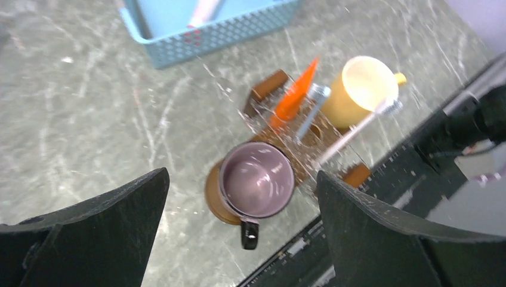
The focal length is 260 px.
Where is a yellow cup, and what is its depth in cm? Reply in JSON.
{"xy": [366, 84], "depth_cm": 38.2}
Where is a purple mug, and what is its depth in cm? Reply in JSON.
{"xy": [257, 176], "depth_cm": 37.5}
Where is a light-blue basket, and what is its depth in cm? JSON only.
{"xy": [246, 19], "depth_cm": 41.3}
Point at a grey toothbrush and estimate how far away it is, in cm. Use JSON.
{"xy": [318, 94], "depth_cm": 23.7}
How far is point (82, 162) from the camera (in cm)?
36.9
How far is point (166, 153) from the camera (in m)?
0.40
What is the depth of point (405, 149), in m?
0.47
